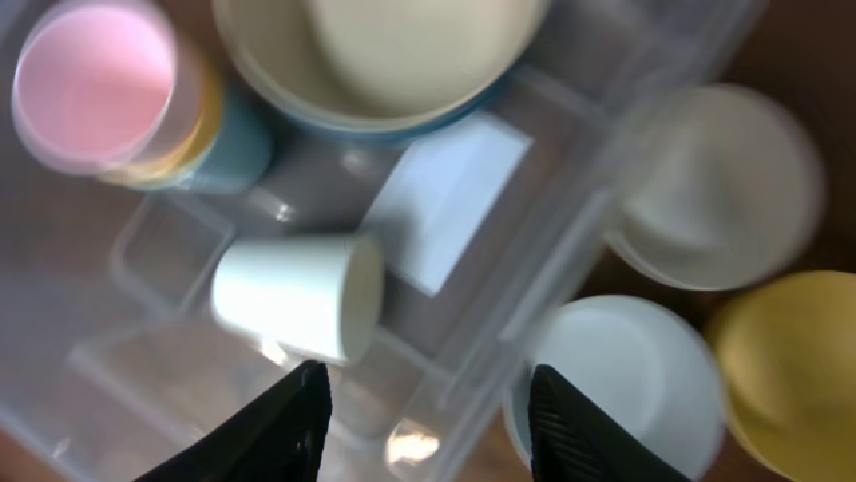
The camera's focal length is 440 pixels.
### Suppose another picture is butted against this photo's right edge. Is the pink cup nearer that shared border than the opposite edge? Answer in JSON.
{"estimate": "no"}

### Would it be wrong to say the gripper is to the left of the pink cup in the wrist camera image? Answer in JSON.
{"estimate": "yes"}

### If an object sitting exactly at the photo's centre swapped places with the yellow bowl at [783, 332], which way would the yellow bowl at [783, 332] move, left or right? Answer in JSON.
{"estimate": "left"}

